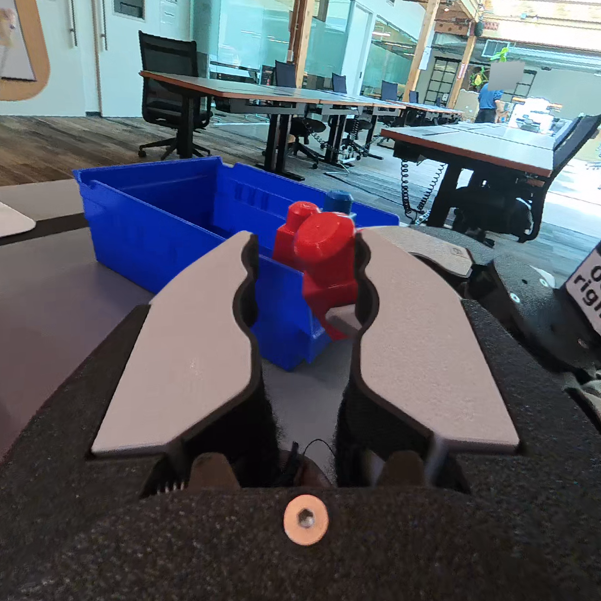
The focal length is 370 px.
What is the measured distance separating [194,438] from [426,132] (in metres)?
2.176

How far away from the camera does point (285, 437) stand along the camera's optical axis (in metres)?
0.274

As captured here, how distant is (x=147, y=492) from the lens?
2.42 inches

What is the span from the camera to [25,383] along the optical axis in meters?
0.275

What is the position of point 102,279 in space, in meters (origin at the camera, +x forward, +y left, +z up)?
(0.395, 0.208, 0.026)

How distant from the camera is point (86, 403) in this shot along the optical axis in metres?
0.073

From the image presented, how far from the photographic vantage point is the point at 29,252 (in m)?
0.415

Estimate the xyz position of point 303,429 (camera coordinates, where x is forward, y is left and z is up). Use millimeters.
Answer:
(282, -2, -90)

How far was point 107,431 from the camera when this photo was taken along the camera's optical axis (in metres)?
0.069

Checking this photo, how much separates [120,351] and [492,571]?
7.4 cm

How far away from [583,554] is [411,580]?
0.080ft

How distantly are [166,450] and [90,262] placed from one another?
419 mm

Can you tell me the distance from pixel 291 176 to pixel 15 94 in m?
3.275

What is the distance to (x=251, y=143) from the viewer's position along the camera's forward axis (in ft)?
15.548

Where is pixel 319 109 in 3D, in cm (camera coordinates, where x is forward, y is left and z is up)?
(327.9, -17.3, 179.6)

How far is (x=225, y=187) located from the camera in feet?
1.729

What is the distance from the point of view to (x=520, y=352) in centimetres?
8.0
